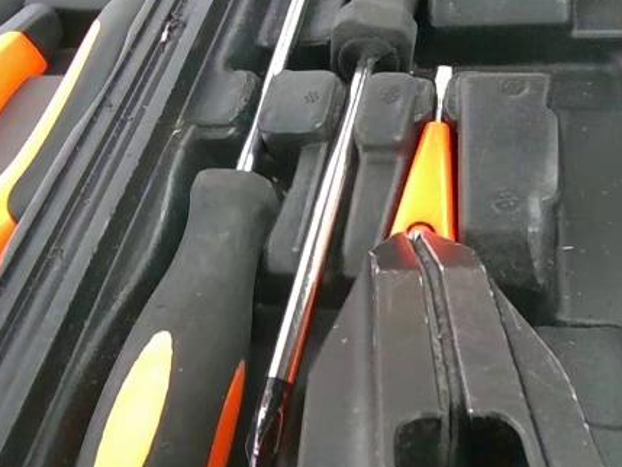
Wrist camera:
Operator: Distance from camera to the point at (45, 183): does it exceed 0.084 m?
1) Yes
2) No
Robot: 1)
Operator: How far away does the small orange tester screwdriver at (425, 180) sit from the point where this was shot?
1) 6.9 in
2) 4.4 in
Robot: 2)
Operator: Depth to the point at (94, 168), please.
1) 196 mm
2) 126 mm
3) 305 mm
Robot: 2)
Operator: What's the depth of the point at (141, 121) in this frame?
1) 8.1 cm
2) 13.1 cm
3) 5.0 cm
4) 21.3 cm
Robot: 2)
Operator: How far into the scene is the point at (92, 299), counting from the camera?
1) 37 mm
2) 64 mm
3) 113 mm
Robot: 3)
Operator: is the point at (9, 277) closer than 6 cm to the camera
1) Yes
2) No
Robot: 2)
